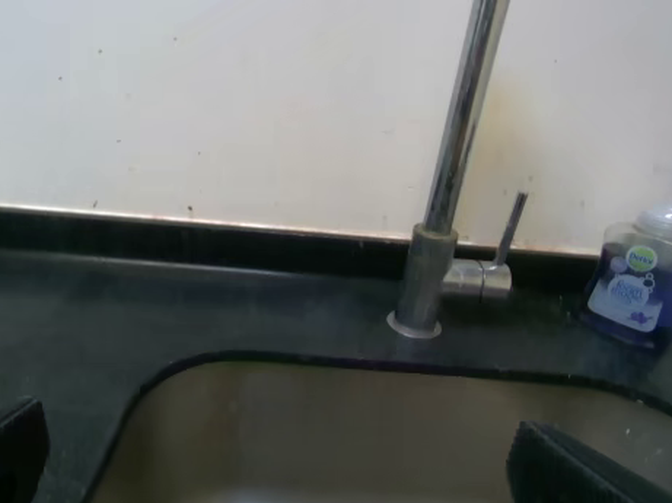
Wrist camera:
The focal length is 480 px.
What's the approach distance from the fingertips to the blue soap bottle at pixel (639, 285)? Tell me briefly.
Estimated 28.2 cm.

Is the faucet at pixel (454, 174) within a radius of 10 cm around the gripper fingertips? (Y/N)
N

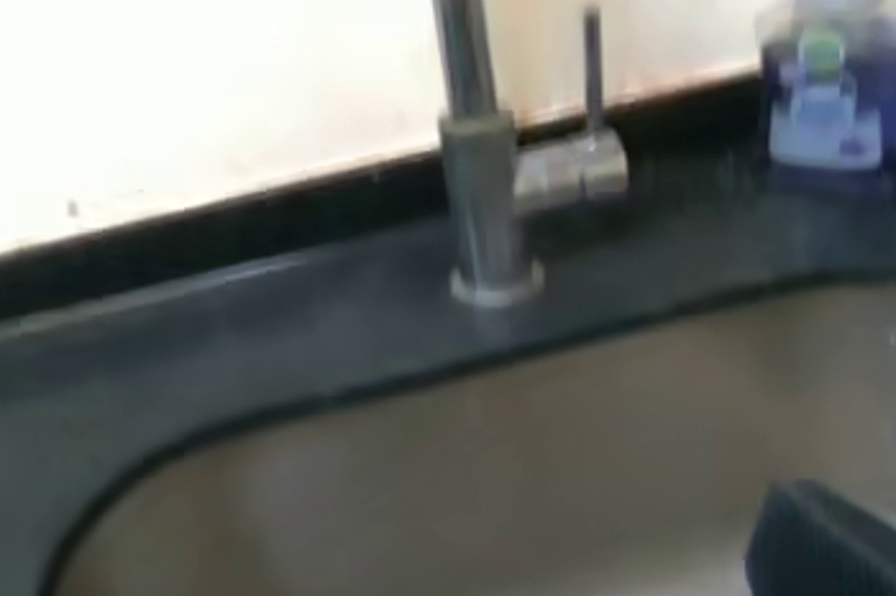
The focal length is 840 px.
What's the approach distance from the fingertips to the faucet at pixel (454, 47)? Tell me briefly.
Estimated 29.5 cm.

Is the blue soap bottle at pixel (840, 65) within a radius of 97 cm around the gripper fingertips? (Y/N)
Y

